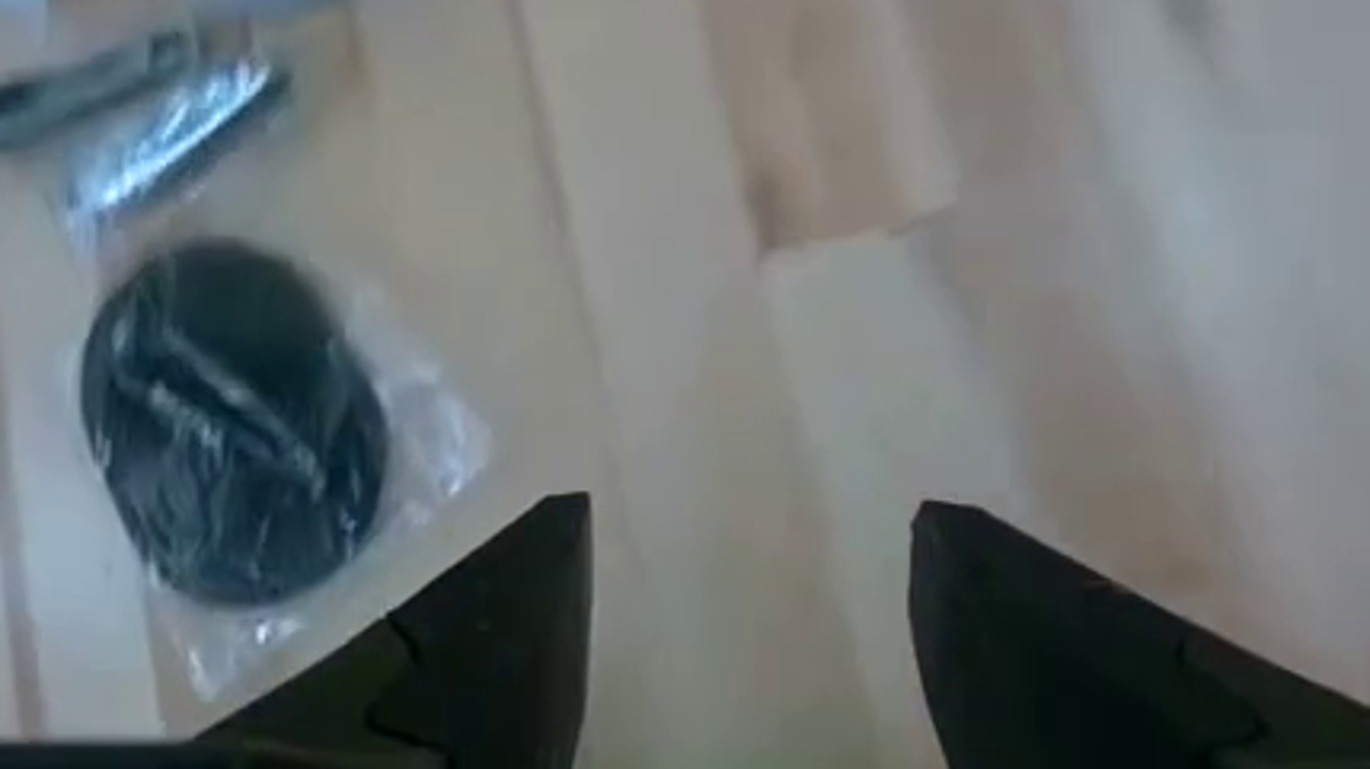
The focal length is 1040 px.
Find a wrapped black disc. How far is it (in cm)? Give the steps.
Position in the image: (237, 429)
Edge pixels: (150, 259), (313, 584)
Size in pixels = √((313 − 150)² + (584 − 259)²) = 364 px
True size ≈ 9.2 cm
Depth = focal length × true size / size in pixels = 1040 × 9.2 / 364 = 26.3 cm
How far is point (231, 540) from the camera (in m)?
0.253
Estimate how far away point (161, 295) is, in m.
0.260
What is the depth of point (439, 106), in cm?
26.2
